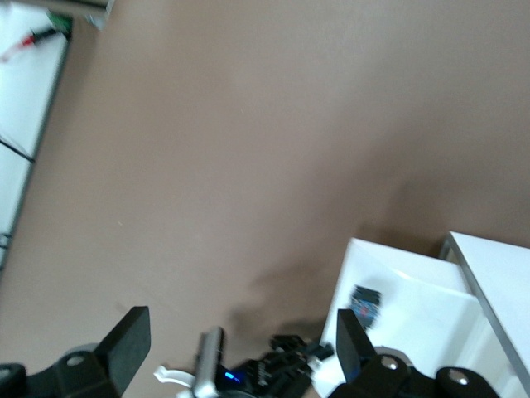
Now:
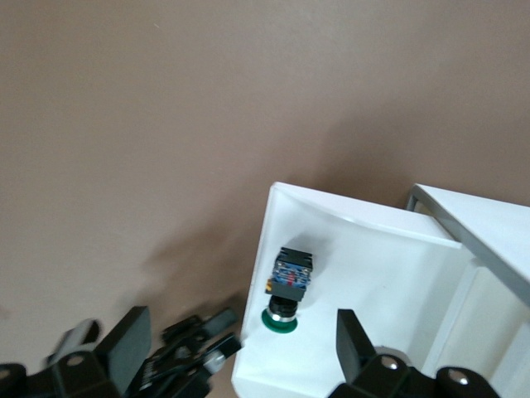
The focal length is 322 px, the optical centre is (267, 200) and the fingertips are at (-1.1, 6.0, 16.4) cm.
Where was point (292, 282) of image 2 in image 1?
[364, 313]
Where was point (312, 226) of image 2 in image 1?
[380, 272]
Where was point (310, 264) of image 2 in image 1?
[378, 300]
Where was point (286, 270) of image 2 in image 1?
[359, 305]
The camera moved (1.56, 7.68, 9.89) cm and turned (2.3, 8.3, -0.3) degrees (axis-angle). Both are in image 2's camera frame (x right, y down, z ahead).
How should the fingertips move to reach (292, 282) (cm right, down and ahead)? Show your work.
In image 1: (364, 313)
Lens distortion: small
Without the rotation = (364, 313) rotated by (-2.3, -8.3, 0.3) degrees = (315, 324)
Parallax in y = 324 - 282 = 42 px
Pixels from centre = 324 - 200 = 124 px
Depth = (focal length × move down - pixels from centre × move ahead) / parallax = (322 × 7.68 - 124 × 9.89) / 42 = (2472.96 - 1226.36) / 42 = 1246.6 / 42 = 29.7 cm
Right of the camera = (x - centre x) × depth / focal length = (292 - 267) × 29.7 / 322 = 2.3 cm
Down from the camera = (y - centre y) × depth / focal length = (282 - 200) × 29.7 / 322 = 7.6 cm
Offset = (right, down, depth) - fingertips = (2.3, 7.6, 29.7) - (-1.1, 6.0, 16.4) = (3.4, 1.6, 13.3) cm
If I closed now, would that point be between the fingertips? no
